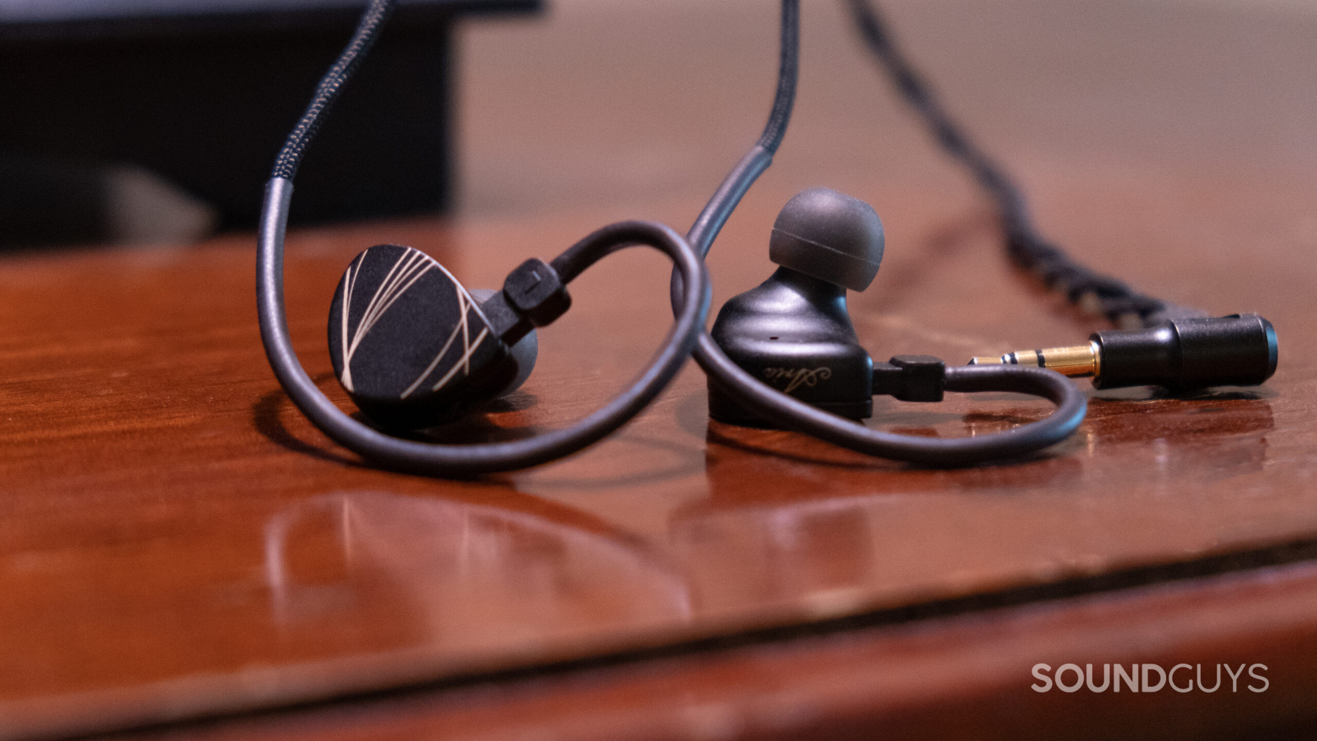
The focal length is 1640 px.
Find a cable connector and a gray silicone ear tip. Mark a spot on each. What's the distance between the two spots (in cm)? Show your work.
Cable connector: pixel (1167, 353), depth ≈ 18.5 cm
Gray silicone ear tip: pixel (829, 237), depth ≈ 17.7 cm
Offset across the image ≈ 4.1 cm
Depth offset = 18.5 − 17.7 = 0.8 cm
Total distance = √(offset across the image² + depth offset²) = √(4.1² + 0.8²) = 4.2 cm
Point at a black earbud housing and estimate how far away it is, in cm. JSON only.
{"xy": [806, 309], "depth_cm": 17.8}
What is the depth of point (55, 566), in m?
0.146
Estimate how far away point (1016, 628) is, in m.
0.137
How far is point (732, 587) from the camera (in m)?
0.140
